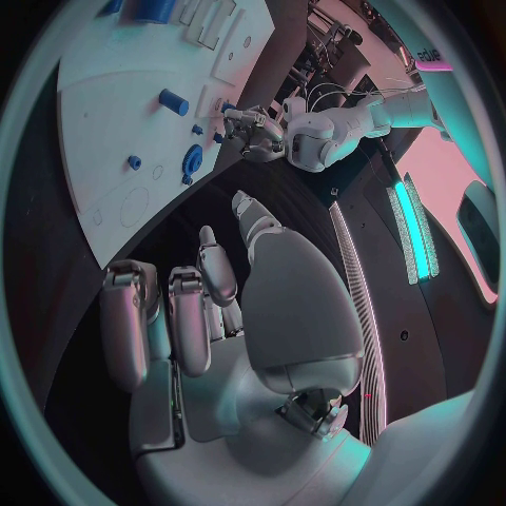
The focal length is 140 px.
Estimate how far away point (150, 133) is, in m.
0.135
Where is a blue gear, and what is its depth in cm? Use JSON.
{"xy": [192, 160], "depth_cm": 26.5}
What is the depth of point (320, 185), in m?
2.552
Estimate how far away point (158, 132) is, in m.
0.148
